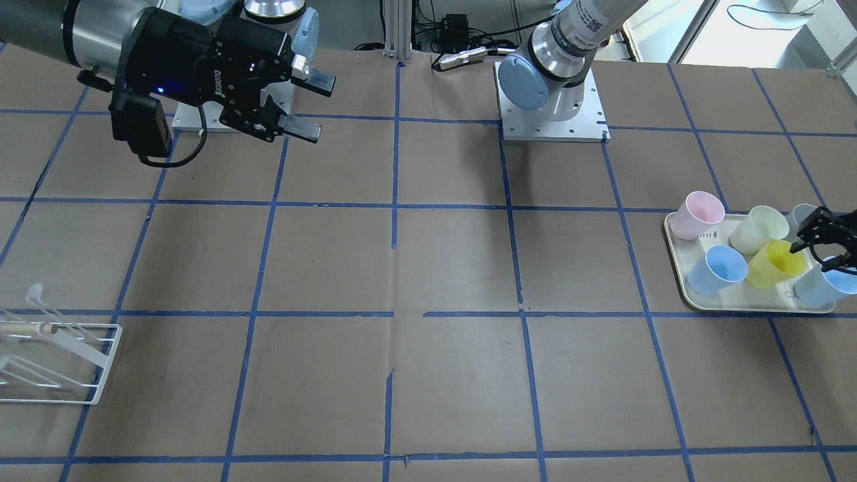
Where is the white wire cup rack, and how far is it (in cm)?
(46, 357), 78.1 cm
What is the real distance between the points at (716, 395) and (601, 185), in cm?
46.5
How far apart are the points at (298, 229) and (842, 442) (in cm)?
102.8
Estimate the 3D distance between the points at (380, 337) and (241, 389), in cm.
24.4
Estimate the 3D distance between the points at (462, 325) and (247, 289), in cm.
40.1
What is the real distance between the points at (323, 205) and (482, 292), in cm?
37.1
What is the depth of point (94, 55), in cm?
40.5
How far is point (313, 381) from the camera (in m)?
0.790
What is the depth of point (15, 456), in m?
0.708
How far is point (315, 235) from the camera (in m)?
0.931
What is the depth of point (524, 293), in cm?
88.6
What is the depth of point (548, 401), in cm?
79.1
